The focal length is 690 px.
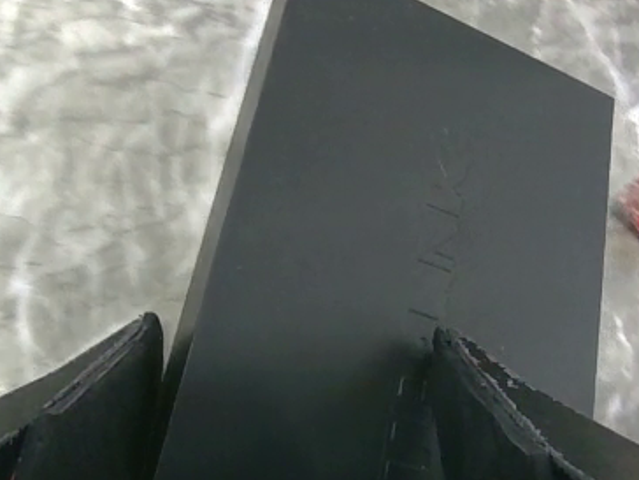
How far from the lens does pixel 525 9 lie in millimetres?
230

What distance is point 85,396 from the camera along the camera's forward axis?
0.326 ft

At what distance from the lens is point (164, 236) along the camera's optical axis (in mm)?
162

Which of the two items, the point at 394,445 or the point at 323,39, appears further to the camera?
the point at 323,39

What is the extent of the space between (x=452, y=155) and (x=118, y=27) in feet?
0.29

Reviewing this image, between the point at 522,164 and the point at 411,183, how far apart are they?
0.03 metres

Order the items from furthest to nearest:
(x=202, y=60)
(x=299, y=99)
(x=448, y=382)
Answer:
(x=202, y=60)
(x=299, y=99)
(x=448, y=382)

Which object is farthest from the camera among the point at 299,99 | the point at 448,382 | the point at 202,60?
the point at 202,60

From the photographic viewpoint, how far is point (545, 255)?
172mm

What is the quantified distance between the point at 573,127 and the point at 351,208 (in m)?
0.07

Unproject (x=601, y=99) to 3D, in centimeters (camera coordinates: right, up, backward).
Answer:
(8.0, 4.0, -19.4)

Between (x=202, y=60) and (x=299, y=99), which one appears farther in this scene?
(x=202, y=60)

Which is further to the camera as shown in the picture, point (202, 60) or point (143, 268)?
point (202, 60)

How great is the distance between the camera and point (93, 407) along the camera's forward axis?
10.2 cm

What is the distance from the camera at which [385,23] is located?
172mm

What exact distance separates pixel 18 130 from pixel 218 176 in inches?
1.84

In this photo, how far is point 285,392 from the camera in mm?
138

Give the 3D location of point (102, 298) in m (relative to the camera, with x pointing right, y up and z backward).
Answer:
(-0.048, -0.013, -0.153)

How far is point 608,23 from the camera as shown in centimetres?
24.5

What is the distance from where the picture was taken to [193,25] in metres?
0.18

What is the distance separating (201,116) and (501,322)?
0.294 feet

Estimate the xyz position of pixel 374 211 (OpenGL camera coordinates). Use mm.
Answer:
(13, 6, -156)

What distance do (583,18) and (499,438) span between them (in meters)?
0.19
